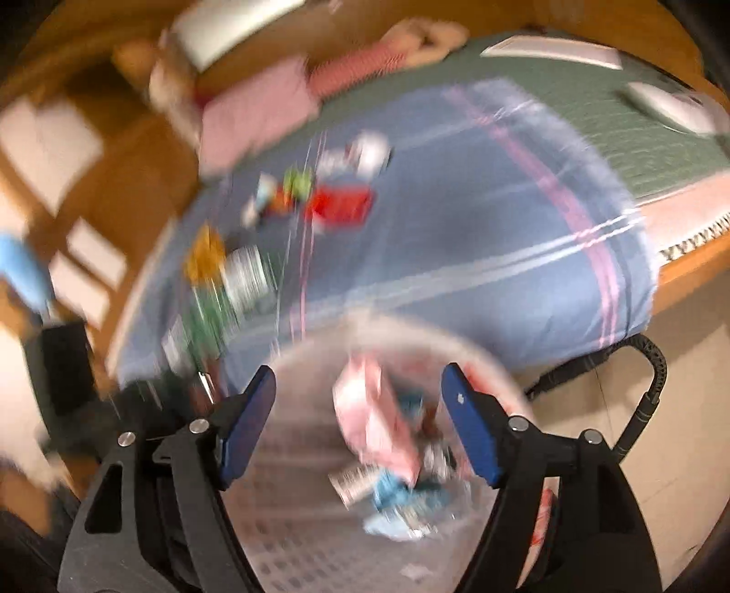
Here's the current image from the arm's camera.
Input: Which one is deeper in the image, the spot at x=522, y=247 or the spot at x=206, y=136?
Output: spot at x=206, y=136
Input: quick check: the spot at x=325, y=481 or the spot at x=518, y=122 closer to cam?
Output: spot at x=325, y=481
Input: Estimate depth: the spot at x=341, y=460. I need it in metres. Leave out the unit.
Output: 0.311
Input: which is deeper the spot at x=243, y=141 or the spot at x=189, y=444
Output: spot at x=243, y=141
Input: Distance from the spot at x=518, y=122 to the spot at x=243, y=141? I need it in metres. Leave out the unit.
Output: 0.909
